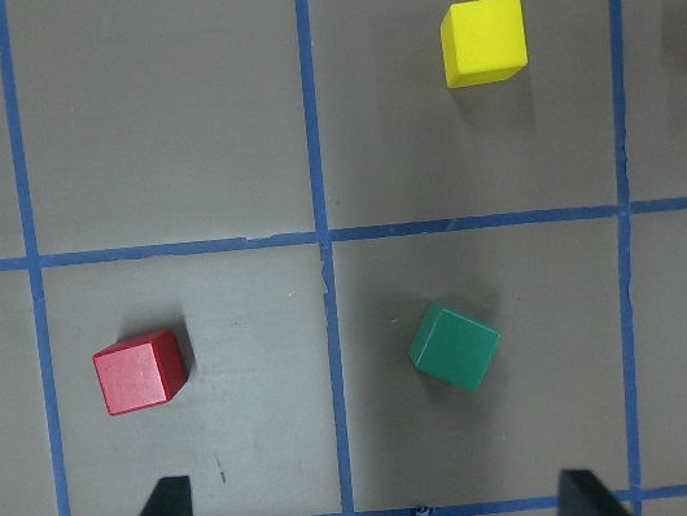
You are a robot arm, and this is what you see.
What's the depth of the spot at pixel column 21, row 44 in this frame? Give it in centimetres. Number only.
47.4
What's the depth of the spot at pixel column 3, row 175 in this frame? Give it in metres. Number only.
0.481
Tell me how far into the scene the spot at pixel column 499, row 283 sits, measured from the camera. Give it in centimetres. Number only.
49.3
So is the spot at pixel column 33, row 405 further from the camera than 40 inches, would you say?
No
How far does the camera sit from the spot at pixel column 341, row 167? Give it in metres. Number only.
0.485
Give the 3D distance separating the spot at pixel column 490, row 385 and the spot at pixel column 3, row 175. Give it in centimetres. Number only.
43.5
